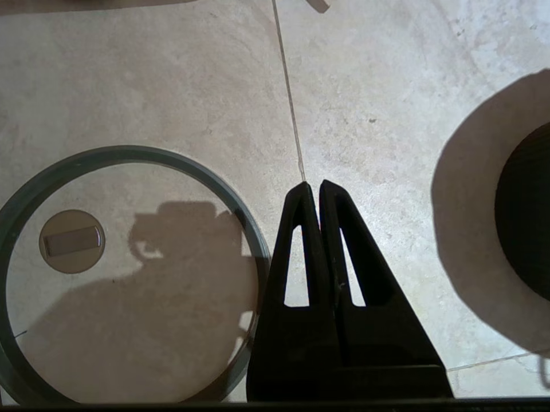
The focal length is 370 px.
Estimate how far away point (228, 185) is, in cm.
35.2
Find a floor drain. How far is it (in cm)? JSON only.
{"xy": [72, 233], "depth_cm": 33.8}
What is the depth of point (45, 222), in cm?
33.5
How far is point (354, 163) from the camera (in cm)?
36.0
